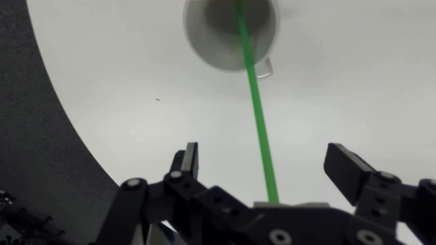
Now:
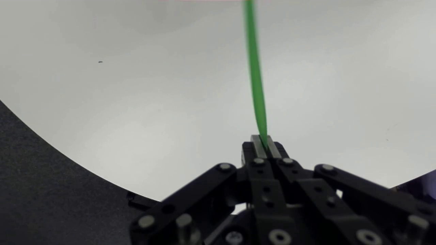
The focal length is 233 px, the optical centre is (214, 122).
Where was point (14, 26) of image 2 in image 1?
[96, 48]
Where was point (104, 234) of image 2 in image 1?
[91, 202]
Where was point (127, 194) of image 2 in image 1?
hidden
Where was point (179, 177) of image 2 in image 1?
hidden
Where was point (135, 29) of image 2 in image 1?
[201, 87]
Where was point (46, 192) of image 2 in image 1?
[56, 147]
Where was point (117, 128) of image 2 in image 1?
[148, 153]
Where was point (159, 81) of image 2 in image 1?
[204, 133]
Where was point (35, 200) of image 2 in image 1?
[44, 150]
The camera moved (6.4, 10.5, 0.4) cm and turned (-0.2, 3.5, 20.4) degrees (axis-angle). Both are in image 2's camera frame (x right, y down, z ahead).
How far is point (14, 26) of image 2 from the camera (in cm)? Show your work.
In image 1: (96, 48)
Lens distortion: small
Without the rotation = (96, 48) rotated by (0.2, -3.5, -20.4) degrees = (58, 94)
Shift in y = 94 - 26 = 68 px
Pixels from centre = 94 - 122 = -28 px
Depth = (focal length · move down - pixels from centre · move ahead) / shift = (233 · 10.5 - (-28) · 0.4) / 68 = (2446.5 - (-11.2)) / 68 = 2457.7 / 68 = 36.1 cm
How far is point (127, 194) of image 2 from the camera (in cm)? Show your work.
In image 1: hidden, so can't triangulate
Estimated depth ≈ 190.4 cm
